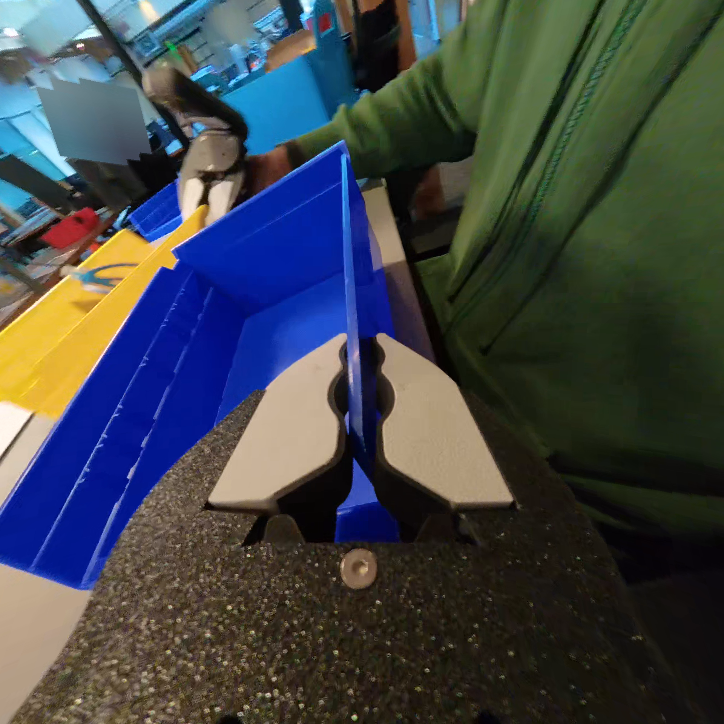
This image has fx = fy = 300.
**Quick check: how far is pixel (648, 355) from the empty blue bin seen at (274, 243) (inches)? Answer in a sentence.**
It comes to 12 inches.

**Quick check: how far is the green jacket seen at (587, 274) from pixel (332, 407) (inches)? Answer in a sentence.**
It comes to 8 inches.

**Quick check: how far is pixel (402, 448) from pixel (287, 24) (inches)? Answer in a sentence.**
It comes to 291 inches.

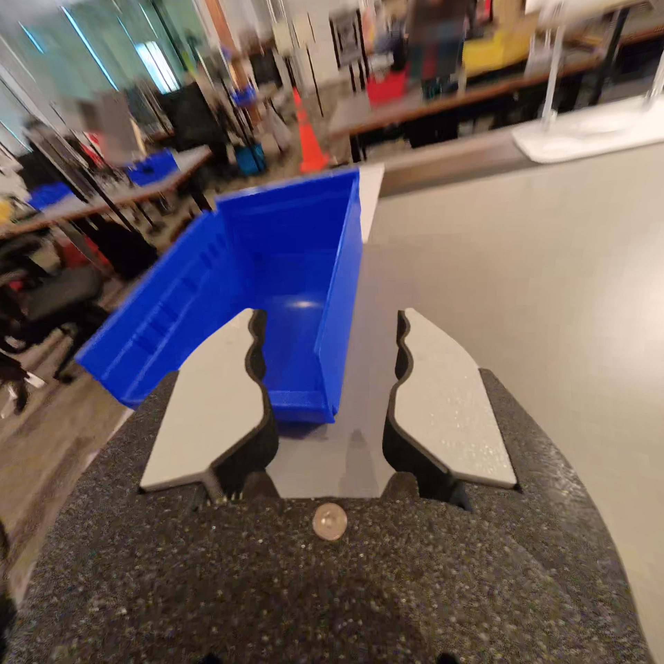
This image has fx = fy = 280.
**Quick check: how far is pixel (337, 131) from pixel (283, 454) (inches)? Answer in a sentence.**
It comes to 68 inches.

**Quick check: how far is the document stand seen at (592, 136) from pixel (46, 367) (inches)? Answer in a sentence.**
It comes to 116 inches.

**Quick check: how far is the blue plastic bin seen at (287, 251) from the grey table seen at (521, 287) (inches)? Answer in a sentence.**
It comes to 13 inches.

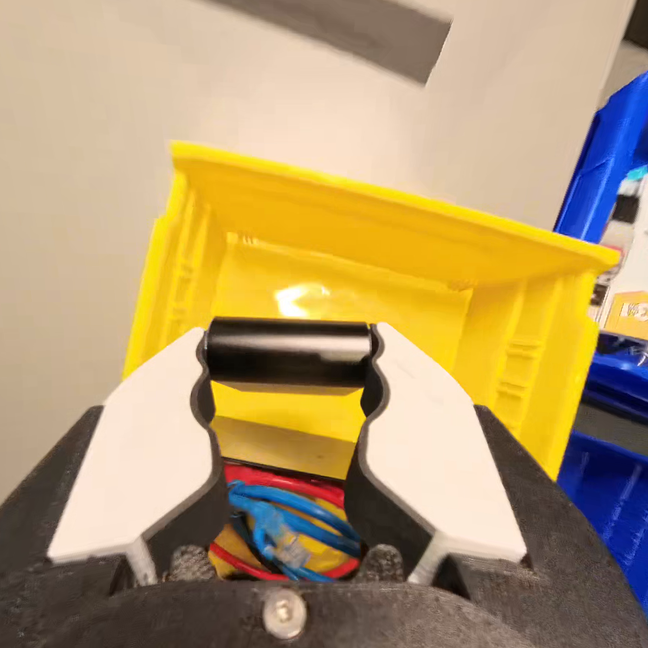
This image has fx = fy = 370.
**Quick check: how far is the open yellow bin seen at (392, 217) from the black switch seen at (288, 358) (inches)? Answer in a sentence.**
It comes to 4 inches.

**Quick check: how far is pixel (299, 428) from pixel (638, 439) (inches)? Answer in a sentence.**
It comes to 16 inches.

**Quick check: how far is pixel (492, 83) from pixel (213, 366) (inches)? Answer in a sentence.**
It comes to 12 inches.

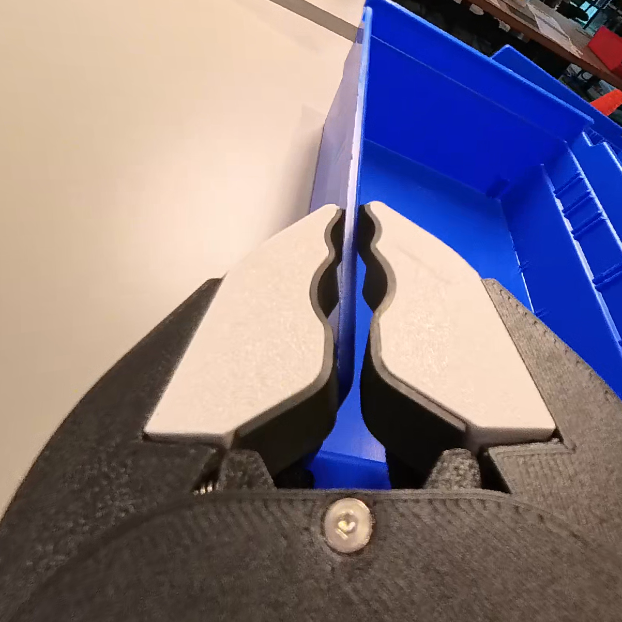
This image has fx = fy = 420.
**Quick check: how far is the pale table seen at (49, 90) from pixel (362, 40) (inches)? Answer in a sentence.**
It comes to 7 inches.

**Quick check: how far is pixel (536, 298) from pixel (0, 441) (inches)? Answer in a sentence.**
It comes to 12 inches.

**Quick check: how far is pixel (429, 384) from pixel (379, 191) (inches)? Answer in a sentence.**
It comes to 10 inches.

